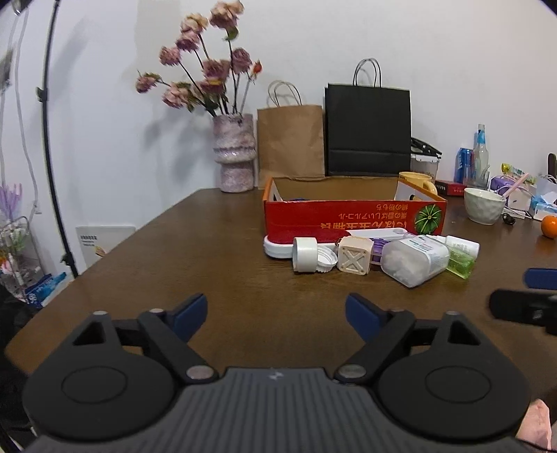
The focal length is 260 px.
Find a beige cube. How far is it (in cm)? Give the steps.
Location: (354, 259)
Endpoints: (351, 273), (357, 237)
Size in pixels = sqrt((357 - 351)**2 + (273 - 237)**2) = 36 px
Real size ~ 4.8 cm
Distance from the camera = focal length * real size / size in pixels = 260 * 4.8 / 36 = 34.7 cm
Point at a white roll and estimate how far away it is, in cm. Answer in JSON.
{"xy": [305, 254], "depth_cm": 31.8}
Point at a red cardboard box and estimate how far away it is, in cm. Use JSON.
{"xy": [348, 220], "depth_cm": 41.0}
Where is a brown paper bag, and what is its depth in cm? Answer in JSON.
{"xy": [290, 143], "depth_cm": 75.9}
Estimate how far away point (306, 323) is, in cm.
25.0
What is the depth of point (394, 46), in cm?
64.4
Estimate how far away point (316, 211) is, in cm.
40.7
